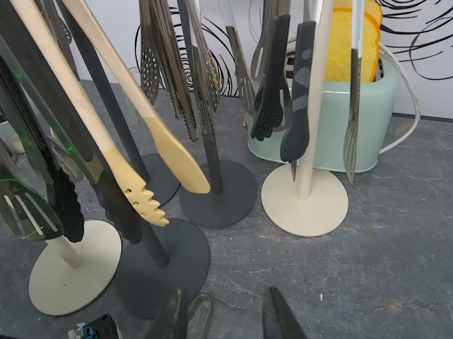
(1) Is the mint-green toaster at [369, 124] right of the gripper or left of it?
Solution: Right.
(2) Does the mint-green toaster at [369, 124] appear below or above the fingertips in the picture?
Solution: Above.
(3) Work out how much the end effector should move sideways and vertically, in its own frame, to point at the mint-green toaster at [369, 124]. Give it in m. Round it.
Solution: 0.21 metres to the right, 0.06 metres down.
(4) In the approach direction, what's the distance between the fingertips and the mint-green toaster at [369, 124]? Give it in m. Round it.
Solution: 0.31 metres.
